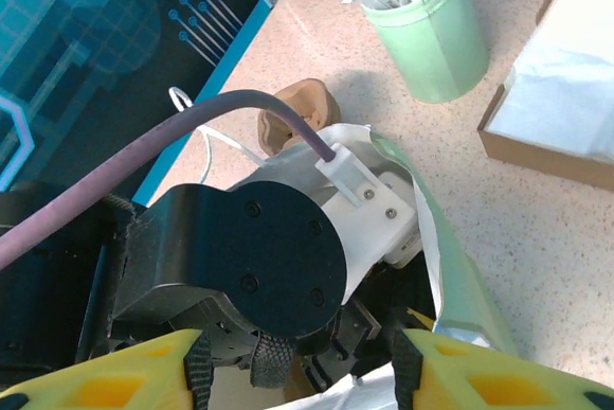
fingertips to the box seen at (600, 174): 15.0 inches
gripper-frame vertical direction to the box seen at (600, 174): down
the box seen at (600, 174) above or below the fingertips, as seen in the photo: above
